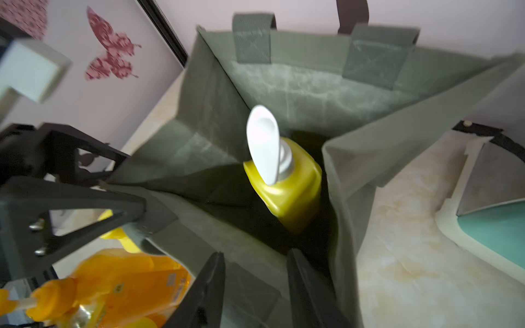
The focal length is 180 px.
**Question:** From the tips of the fingers, how far forward along the approach axis is the big yellow bottle located at (279,187)? Tell me briefly.
**Answer:** 3.3 in or so.

**Question:** The big yellow bottle located at (279,187), left of the hand or right of it? Tell me briefly.
**Answer:** Right, as far as I can tell.

